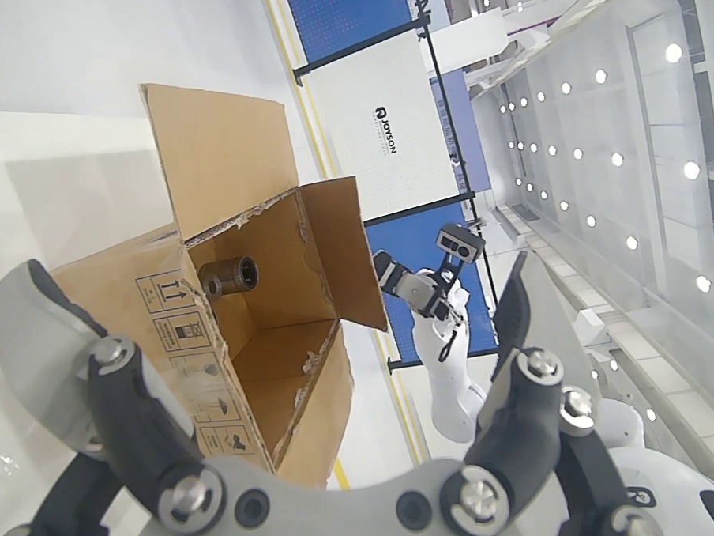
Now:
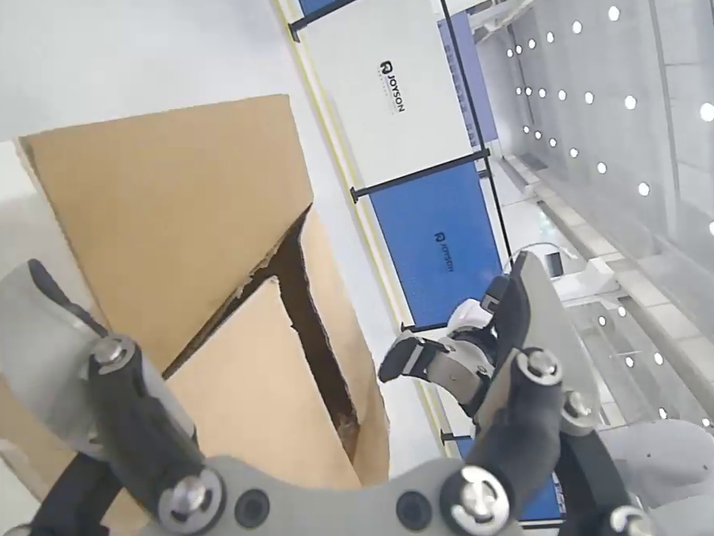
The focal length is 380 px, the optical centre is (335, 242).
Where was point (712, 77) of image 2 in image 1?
[695, 137]
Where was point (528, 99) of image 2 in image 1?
[520, 153]
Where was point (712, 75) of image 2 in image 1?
[695, 136]
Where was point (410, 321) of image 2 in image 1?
[396, 356]
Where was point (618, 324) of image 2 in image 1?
[610, 378]
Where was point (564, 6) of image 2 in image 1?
[554, 68]
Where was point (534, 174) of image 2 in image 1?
[526, 224]
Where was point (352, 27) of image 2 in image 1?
[353, 75]
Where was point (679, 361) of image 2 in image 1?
[670, 416]
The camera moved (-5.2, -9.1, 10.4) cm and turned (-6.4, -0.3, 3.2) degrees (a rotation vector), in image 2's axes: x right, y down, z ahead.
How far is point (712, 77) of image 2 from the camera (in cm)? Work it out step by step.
In image 1: (695, 137)
Lens distortion: too large to triangulate
Estimated depth ≈ 379.2 cm
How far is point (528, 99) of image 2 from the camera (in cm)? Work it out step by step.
In image 1: (520, 153)
Lens distortion: small
With the camera's turn undone = (520, 153) rotated by (6.4, 0.3, -3.2) degrees = (522, 96)
Disparity in x = 522 - 528 = -6 px, too small to triangulate
Estimated depth ≈ 634.4 cm
